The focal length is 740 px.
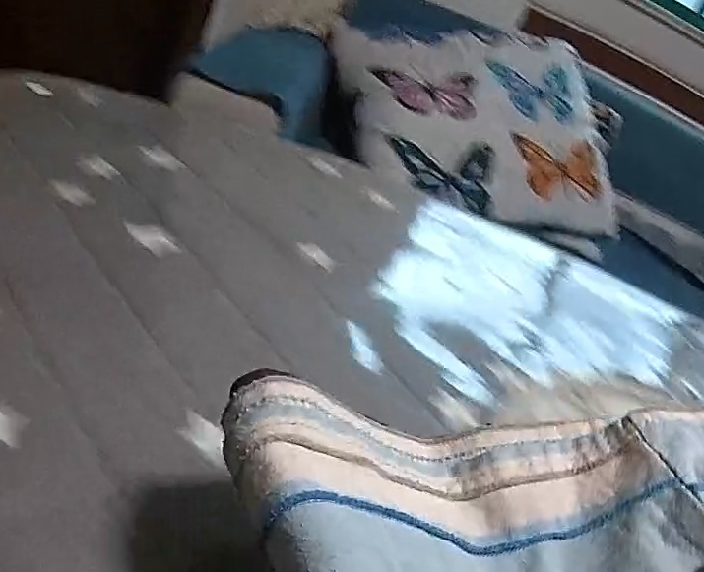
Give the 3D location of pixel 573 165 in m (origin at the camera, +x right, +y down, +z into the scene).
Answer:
(0.483, -0.284, 1.567)

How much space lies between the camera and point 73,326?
302 mm

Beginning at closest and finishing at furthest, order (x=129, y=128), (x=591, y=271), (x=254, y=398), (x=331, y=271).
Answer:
(x=254, y=398) < (x=331, y=271) < (x=129, y=128) < (x=591, y=271)

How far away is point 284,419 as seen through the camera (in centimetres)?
18.7

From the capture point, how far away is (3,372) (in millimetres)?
263

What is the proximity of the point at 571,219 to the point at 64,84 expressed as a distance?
1.217 metres

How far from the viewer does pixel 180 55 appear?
2002 mm

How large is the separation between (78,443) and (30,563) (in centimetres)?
5.6

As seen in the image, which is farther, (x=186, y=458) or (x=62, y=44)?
(x=62, y=44)

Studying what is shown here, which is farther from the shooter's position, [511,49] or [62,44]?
[62,44]

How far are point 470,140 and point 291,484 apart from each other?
54.81 inches

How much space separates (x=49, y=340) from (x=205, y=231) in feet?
0.459

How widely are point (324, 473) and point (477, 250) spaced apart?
0.371m

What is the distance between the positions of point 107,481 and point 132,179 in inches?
9.93

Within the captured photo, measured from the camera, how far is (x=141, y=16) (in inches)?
80.37

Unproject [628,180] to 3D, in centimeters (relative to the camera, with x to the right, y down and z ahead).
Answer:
(72.6, -31.2, 185.5)

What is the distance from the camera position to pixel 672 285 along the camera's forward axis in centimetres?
170.9

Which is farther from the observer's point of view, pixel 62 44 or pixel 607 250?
pixel 62 44

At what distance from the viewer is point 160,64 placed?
6.918 feet

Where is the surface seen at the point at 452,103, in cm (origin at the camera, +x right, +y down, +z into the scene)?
(20.7, -39.3, 151.1)

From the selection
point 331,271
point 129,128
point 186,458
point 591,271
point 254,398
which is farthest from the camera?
point 591,271

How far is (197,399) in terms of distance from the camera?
0.288 meters

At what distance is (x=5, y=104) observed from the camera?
49.5 centimetres
